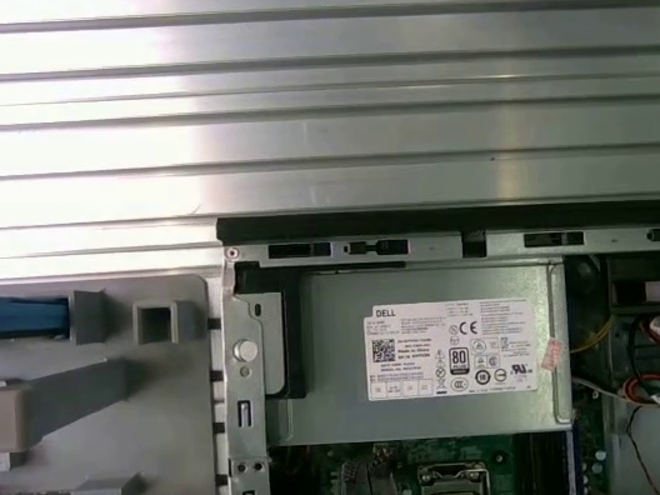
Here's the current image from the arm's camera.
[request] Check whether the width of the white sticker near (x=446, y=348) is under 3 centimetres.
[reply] no
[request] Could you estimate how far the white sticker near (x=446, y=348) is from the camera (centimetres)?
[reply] I'd say 22.3 centimetres.
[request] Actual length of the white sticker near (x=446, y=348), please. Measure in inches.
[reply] Maybe 3.0 inches.
